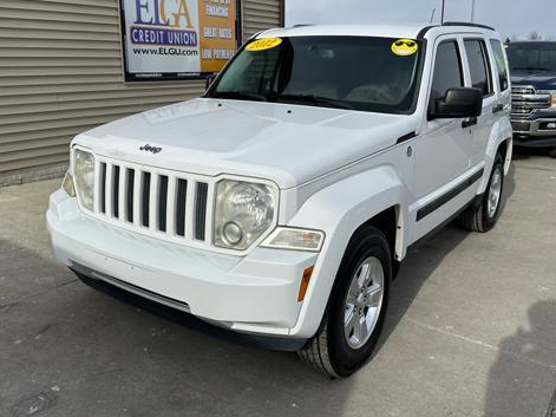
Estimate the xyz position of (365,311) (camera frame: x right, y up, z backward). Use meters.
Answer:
(0.49, -0.58, -3.18)

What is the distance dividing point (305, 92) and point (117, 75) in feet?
16.4

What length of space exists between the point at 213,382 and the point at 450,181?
2.34 metres

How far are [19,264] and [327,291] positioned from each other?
300cm

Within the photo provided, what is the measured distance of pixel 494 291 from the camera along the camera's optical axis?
168 inches

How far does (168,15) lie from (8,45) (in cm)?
268

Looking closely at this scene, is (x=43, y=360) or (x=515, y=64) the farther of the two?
(x=515, y=64)

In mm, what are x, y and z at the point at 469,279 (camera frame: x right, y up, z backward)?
(1524, -562, -4492)

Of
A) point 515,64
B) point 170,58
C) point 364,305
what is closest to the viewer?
point 364,305

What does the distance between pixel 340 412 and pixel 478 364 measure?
969 millimetres

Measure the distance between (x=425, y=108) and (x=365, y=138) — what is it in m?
0.80

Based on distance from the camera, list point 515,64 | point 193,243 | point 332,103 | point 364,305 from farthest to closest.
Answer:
point 515,64
point 332,103
point 364,305
point 193,243

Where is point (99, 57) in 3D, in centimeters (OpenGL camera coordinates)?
(-253, 214, -773)

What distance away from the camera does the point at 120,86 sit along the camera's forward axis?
8.10 m

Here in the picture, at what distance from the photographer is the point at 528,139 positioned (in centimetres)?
947

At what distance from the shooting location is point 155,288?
8.70ft

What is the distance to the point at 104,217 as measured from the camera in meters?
3.03

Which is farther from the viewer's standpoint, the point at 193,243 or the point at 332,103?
the point at 332,103

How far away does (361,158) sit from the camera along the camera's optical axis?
2935 mm

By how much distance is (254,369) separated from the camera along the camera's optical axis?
3158mm

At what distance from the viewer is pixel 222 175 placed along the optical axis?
2.54 metres

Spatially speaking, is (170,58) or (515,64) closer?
(170,58)

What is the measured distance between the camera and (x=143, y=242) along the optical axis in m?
2.80
